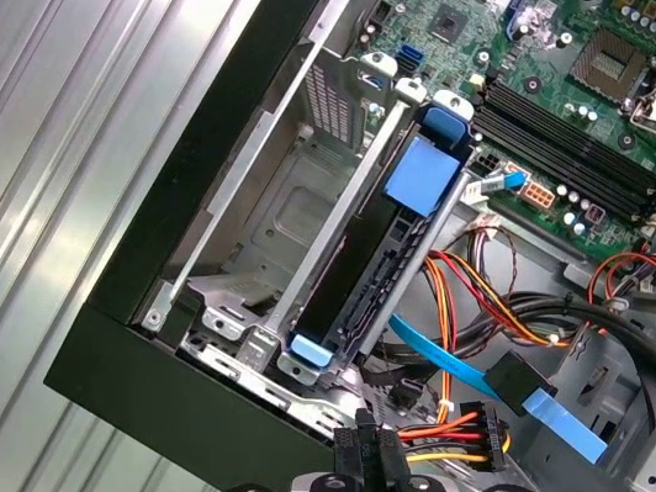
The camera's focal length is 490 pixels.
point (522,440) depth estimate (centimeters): 33.3
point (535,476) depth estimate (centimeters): 30.8
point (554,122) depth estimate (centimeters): 32.6
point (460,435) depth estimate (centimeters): 17.0
